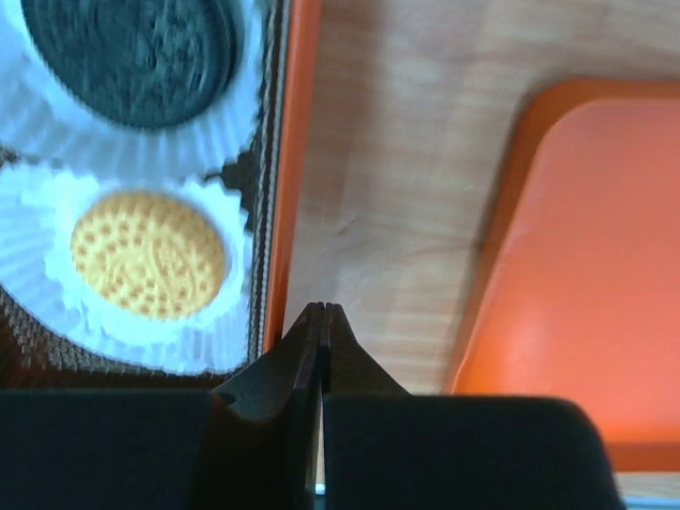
the golden cookie aperture needed:
5 cm
estimated depth of the golden cookie:
14 cm
